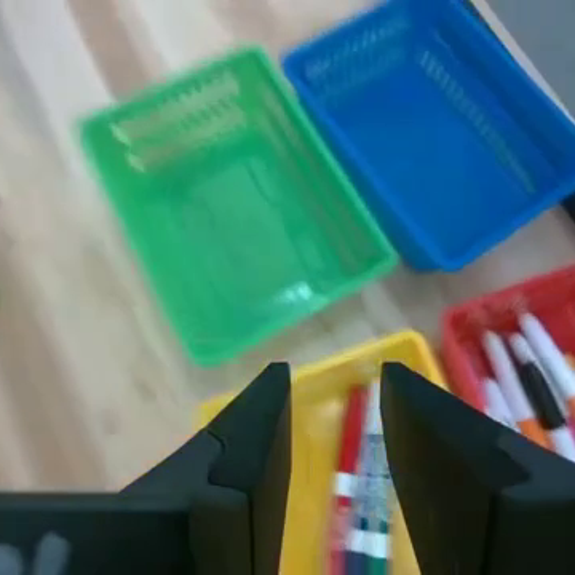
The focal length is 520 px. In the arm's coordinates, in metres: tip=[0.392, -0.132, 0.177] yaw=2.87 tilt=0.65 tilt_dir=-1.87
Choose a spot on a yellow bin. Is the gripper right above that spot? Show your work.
Yellow bin: pixel (325, 380)
Spot straight below the gripper: (298, 420)
Error right in the image ≈ 0.013 m
Error up in the image ≈ 0.018 m
Image right, in the arm's axes = (cos(yaw), sin(yaw)) = (cos(2.87), sin(2.87)) = (-0.963, 0.268)
Image up, in the arm's axes = (-sin(yaw), cos(yaw)) = (-0.268, -0.963)
Move = error right × image right + error up × image up = 0.013 × (-0.963, 0.268) + 0.018 × (-0.268, -0.963) = (-0.017, -0.014) m
Goal = tip + move = (0.392, -0.132) + (-0.017, -0.014) = (0.375, -0.146) m
Distance to move = √((-0.017)² + (-0.014)²) = 0.022 m
Lined up (within 0.02 m)? 0.022 ≥ 0.02, so no
